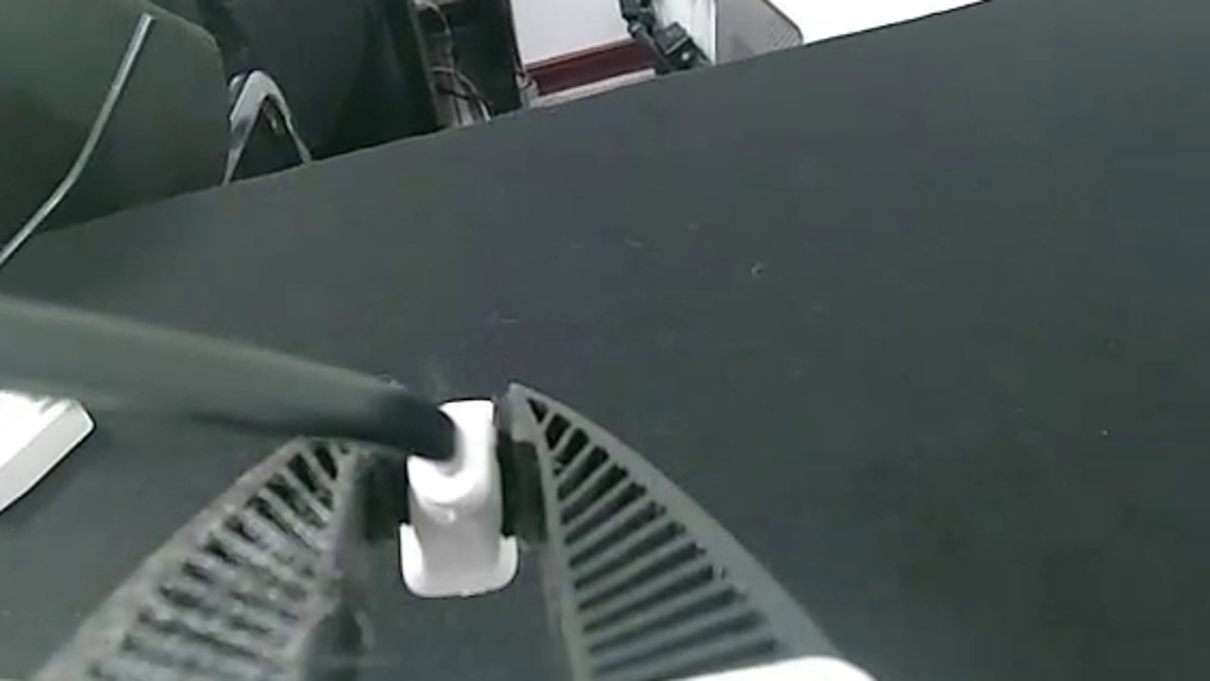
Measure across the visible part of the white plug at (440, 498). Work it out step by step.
Actual span ~ 1.1 cm
Opposite edges: (407, 498), (502, 498)
Span in the image = 502 - 407 = 95 px
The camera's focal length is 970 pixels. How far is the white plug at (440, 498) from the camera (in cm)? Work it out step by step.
Distance = focal length * actual span / span in the image = 970 * 1.1 / 95 = 11.2 cm
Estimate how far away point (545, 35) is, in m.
1.74
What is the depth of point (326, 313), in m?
0.38
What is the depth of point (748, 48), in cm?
127.6
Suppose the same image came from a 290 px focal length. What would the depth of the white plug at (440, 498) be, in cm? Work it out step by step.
Distance = focal length * actual span / span in the image = 290 * 1.1 / 95 = 3.4 cm
